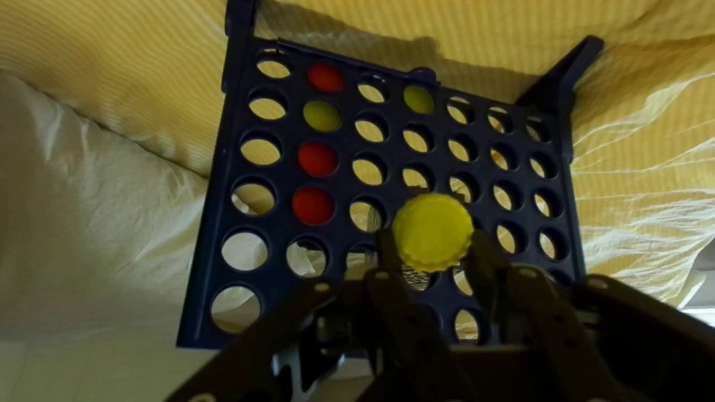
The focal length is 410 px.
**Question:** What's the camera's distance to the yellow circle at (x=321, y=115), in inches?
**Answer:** Close to 10.3 in.

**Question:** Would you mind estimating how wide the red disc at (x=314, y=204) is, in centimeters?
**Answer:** roughly 2.5 cm

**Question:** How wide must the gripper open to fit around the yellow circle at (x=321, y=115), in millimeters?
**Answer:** About 23 mm, judging by the image.

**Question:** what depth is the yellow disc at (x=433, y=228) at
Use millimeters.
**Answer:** The yellow disc at (x=433, y=228) sits about 164 mm away.

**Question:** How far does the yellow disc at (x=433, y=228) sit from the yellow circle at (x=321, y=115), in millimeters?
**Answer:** They're about 130 mm apart.

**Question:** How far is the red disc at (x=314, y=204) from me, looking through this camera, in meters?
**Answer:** Looks like 0.242 m.

